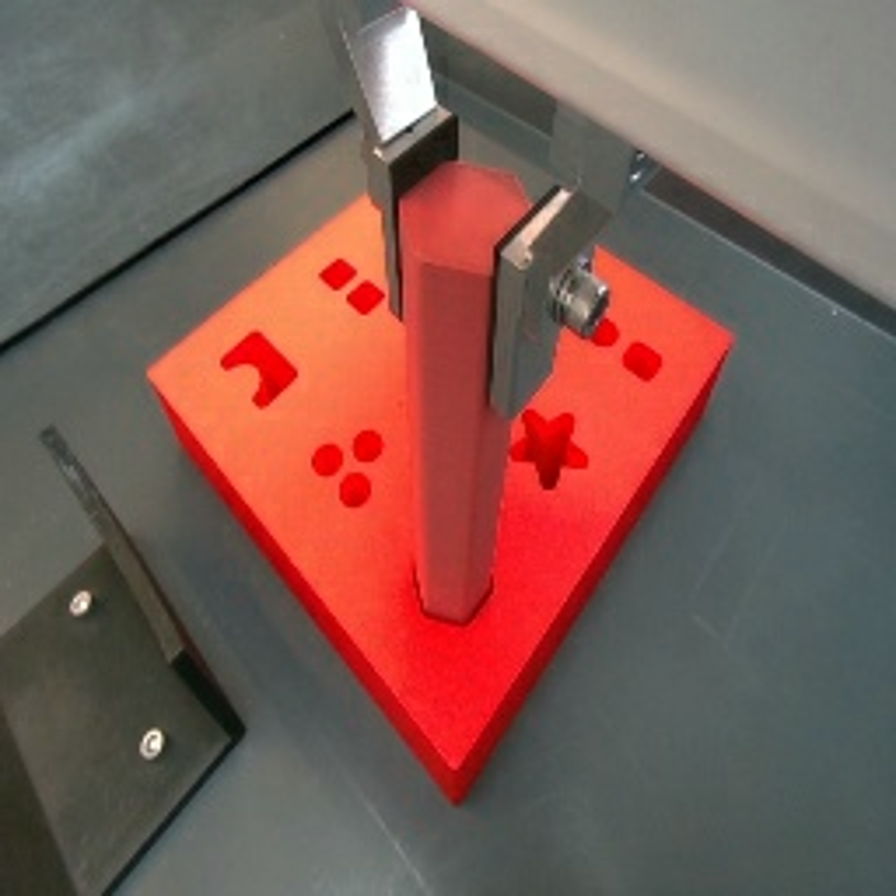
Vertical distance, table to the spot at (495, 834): 0.000 m
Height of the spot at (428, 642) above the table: 0.048 m
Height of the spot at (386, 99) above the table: 0.199 m
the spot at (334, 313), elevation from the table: 0.048 m
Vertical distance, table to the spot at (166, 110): 0.048 m
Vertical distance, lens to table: 0.261 m
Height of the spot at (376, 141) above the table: 0.193 m
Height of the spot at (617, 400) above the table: 0.049 m
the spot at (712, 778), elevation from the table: 0.000 m
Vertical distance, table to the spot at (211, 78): 0.050 m
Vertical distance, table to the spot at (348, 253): 0.048 m
